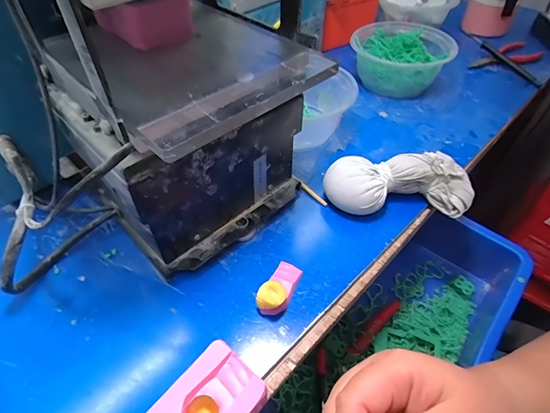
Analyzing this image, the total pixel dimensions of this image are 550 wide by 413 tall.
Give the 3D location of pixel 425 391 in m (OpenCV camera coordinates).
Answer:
(0.078, 0.096, 0.179)

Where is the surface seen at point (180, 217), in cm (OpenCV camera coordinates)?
(-7.3, 0.9, 26.5)

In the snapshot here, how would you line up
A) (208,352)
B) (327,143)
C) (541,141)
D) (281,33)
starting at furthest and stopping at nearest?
1. (541,141)
2. (327,143)
3. (281,33)
4. (208,352)

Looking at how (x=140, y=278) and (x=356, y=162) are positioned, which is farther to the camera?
(x=356, y=162)

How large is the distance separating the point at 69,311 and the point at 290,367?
178 millimetres

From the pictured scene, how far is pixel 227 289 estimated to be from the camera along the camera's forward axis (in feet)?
0.941

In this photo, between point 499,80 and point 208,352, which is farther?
point 499,80

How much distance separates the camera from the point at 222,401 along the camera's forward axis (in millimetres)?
208

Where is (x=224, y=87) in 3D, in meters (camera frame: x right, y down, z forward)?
(-0.030, -0.071, 0.207)

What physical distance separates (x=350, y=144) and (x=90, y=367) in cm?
33.6

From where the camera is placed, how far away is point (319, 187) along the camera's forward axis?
0.364 m

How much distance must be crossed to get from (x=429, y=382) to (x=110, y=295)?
23.8cm

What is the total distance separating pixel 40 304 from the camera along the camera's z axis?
278 mm

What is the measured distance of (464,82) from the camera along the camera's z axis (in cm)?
50.7

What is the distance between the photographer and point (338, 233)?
0.324 meters

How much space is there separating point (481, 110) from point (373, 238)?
0.919 ft

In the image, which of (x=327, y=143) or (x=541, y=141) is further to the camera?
(x=541, y=141)

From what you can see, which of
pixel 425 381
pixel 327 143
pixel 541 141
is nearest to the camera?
pixel 425 381

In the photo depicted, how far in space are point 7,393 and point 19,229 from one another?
0.111 meters

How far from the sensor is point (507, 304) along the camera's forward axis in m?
0.358

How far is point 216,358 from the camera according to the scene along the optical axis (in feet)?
0.712

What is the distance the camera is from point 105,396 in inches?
9.23

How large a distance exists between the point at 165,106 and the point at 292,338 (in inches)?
7.27
